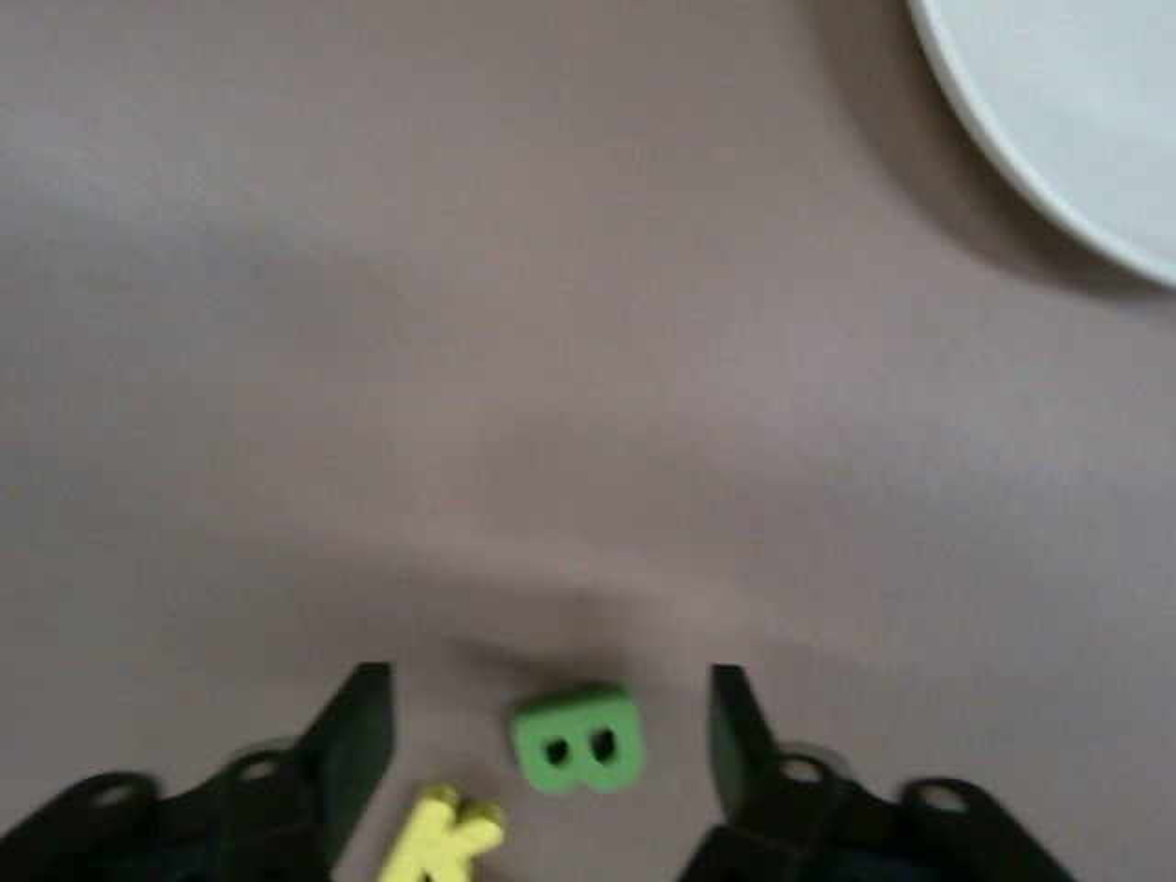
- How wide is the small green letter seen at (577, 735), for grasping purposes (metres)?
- 0.031m
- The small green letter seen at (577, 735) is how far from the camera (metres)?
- 0.177m
